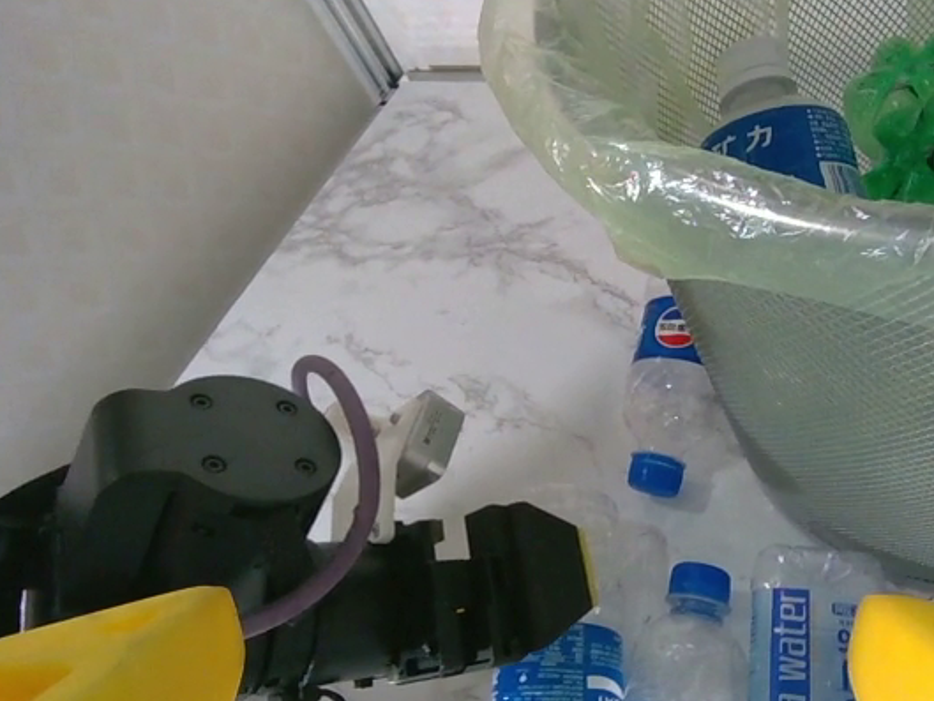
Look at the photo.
Prompt: Judging by the image, which way, down or up, should the blue-labelled bottle near 781,128 go to reach the Pepsi-labelled bottle near 675,394?
Response: down

Prompt: To drag the bin near 684,196 across to the Pepsi-labelled bottle near 675,394, does it go up or down in the image?
Response: down

Prompt: On which side of the Pepsi-labelled bottle near 675,394 does the gripper appear in the picture, right or left?
Response: left

Prompt: Right or left — which way should the gripper go to back away from the blue-labelled bottle near 781,128?
Response: left

Prompt: Looking across the image horizontally, which side of the bin near 684,196 are the gripper fingers on?
Response: left

Prompt: Against the Pepsi-labelled bottle near 675,394, is the bin near 684,196 nearer to or farther from the camera? Reply closer or farther.
Response: closer

Prompt: Tell me whether the blue-labelled bottle near 781,128 has to head closer to the camera or farther from the camera to reach the bin near 684,196.
Response: closer

